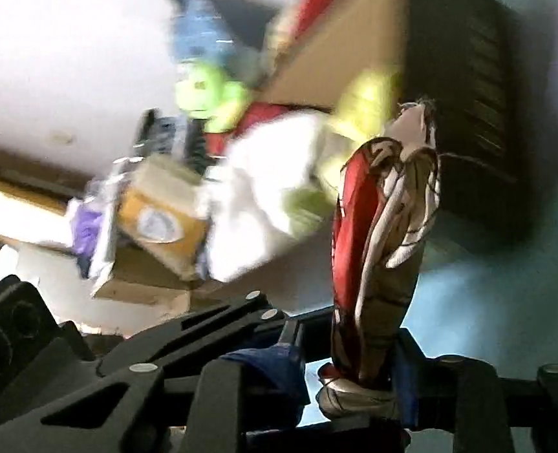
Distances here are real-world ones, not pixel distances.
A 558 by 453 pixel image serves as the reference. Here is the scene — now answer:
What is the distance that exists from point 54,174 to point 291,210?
204.4 cm

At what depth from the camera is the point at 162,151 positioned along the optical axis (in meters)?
1.080

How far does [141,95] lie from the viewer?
1.354 m

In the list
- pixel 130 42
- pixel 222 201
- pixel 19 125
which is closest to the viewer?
pixel 222 201

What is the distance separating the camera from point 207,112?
875 mm

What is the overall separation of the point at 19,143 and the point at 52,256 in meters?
1.901

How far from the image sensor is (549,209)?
0.243 metres

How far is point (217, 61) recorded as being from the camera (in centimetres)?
88.0

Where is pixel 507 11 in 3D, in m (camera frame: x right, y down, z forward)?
(0.161, -0.159, 0.298)

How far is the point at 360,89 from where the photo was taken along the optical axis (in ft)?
1.228

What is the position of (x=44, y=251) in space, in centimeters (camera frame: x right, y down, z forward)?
(-187.8, 19.4, 351.6)

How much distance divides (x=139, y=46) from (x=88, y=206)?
0.466m

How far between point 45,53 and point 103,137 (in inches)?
20.17

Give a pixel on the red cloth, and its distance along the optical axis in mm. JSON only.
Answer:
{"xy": [383, 225], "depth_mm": 97}

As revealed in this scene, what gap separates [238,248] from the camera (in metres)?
0.457

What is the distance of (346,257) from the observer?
10.2 centimetres

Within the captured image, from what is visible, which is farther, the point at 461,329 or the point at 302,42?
the point at 302,42

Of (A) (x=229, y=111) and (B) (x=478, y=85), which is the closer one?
(B) (x=478, y=85)
